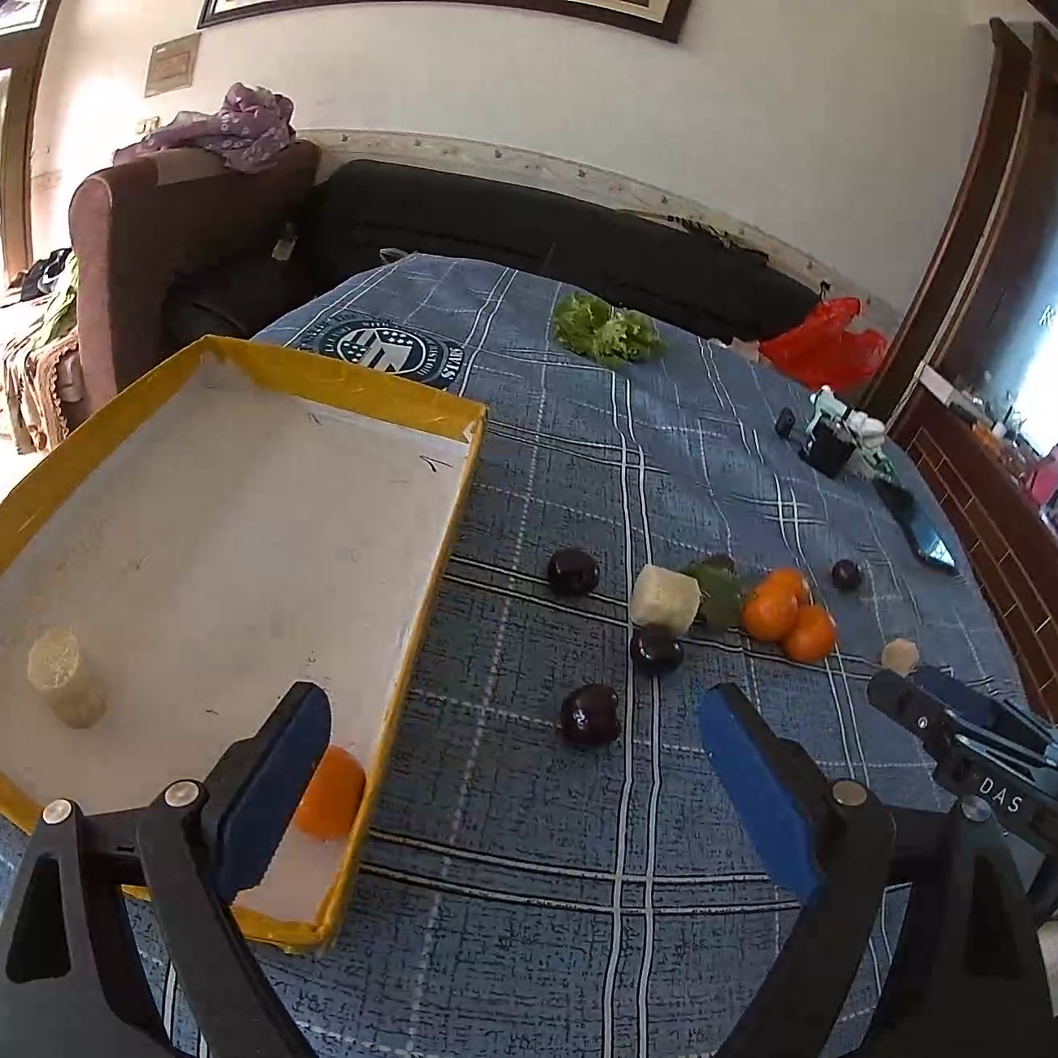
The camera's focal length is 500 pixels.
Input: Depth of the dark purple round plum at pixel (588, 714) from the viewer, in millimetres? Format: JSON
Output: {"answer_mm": 206}
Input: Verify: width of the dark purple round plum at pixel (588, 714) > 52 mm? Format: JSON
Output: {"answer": false}
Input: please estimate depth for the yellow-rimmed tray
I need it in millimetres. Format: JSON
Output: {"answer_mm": 245}
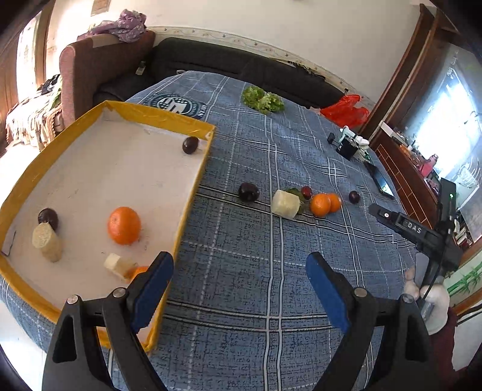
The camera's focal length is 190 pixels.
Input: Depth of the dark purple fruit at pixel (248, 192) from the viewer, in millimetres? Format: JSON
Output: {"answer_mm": 245}
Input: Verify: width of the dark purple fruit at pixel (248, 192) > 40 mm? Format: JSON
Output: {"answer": false}
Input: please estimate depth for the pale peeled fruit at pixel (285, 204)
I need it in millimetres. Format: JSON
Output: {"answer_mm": 240}
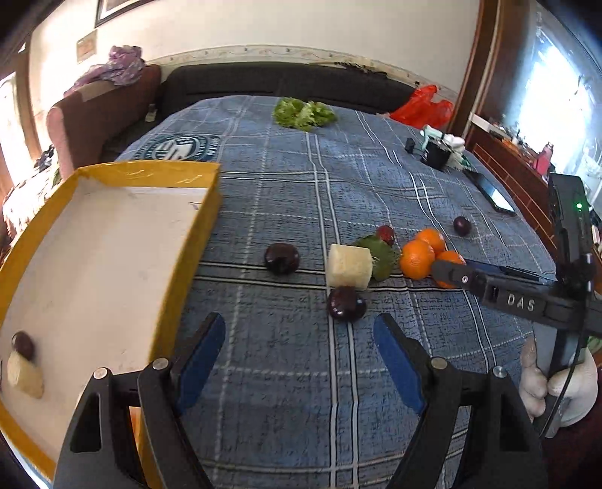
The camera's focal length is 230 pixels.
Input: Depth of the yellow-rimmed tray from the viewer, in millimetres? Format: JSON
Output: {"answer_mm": 135}
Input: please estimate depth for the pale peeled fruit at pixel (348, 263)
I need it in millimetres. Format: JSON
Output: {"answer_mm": 169}
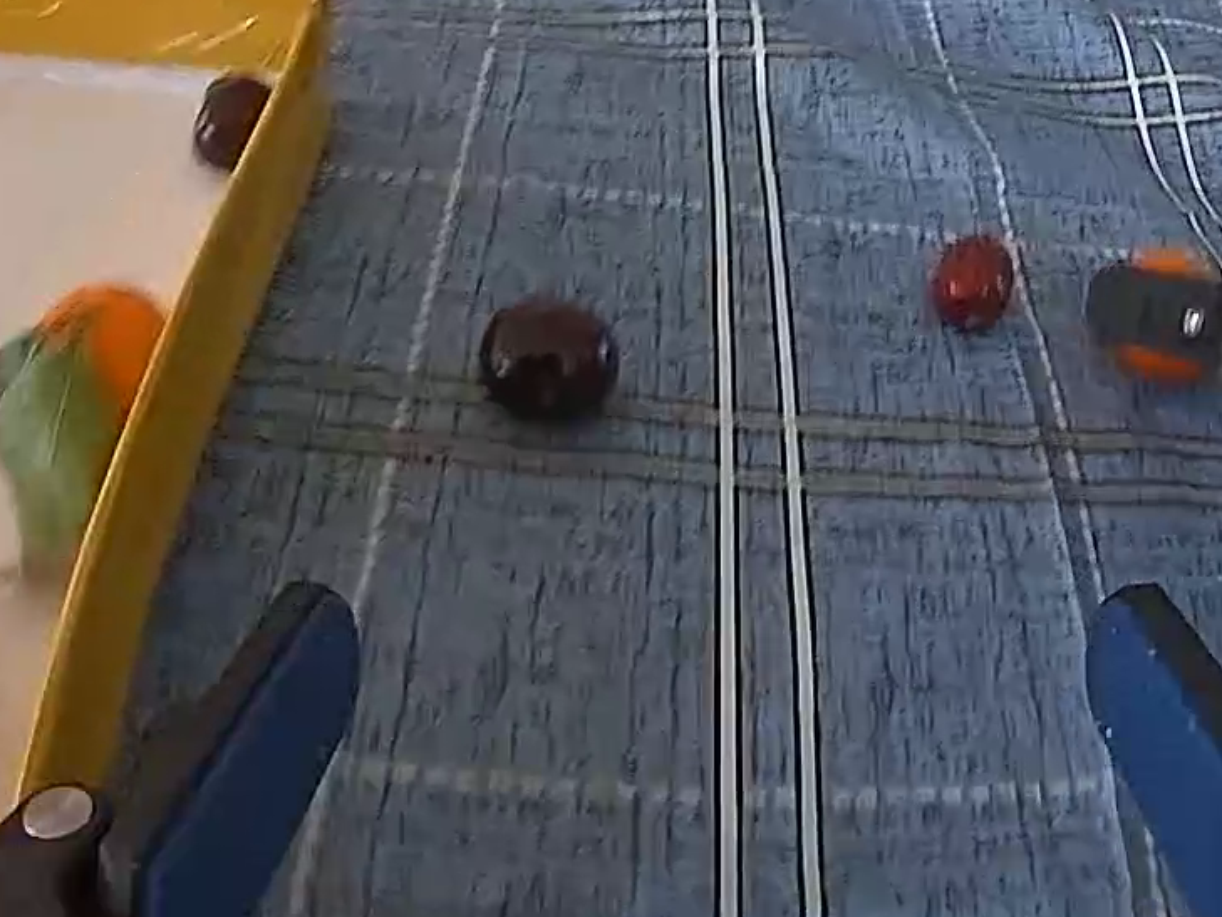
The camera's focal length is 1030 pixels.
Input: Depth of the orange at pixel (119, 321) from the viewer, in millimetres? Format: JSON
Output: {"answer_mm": 177}
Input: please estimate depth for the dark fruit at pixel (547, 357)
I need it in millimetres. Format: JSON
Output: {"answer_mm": 208}
